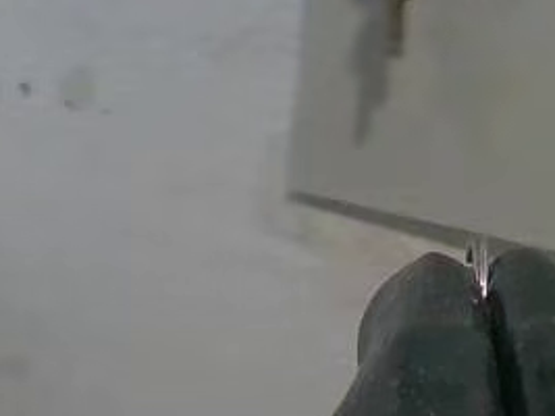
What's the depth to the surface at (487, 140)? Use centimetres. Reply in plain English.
The surface at (487, 140) sits 35.2 cm from the camera.

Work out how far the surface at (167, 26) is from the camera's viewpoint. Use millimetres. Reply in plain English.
From where the picture was taken, the surface at (167, 26) is about 442 mm away.

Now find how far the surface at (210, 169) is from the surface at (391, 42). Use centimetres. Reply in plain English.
Measured point to point, the surface at (391, 42) and the surface at (210, 169) are 12.2 cm apart.

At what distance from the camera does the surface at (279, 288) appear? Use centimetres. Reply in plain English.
The surface at (279, 288) lies at roughly 43.1 cm from the camera.

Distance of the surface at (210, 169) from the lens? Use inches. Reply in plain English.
The distance from the camera to the surface at (210, 169) is 17.4 in.

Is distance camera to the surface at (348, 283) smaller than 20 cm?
No.

